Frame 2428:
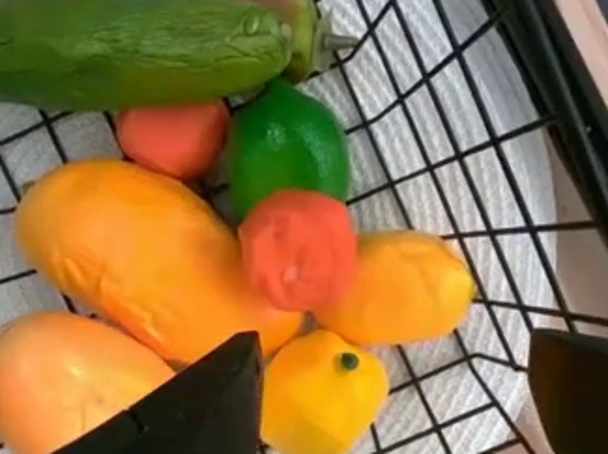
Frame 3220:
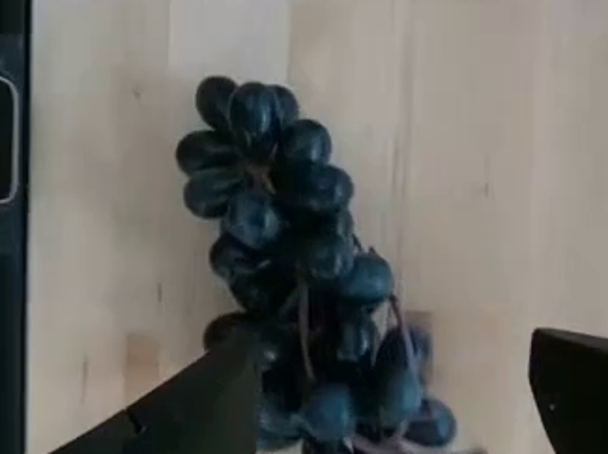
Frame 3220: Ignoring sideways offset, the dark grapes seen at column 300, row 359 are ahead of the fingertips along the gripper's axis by 6.8 cm.
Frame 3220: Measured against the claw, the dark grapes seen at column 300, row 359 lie left.
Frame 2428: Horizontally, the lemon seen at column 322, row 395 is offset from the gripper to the left.
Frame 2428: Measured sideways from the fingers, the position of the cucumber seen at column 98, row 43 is 9.4 cm to the left.
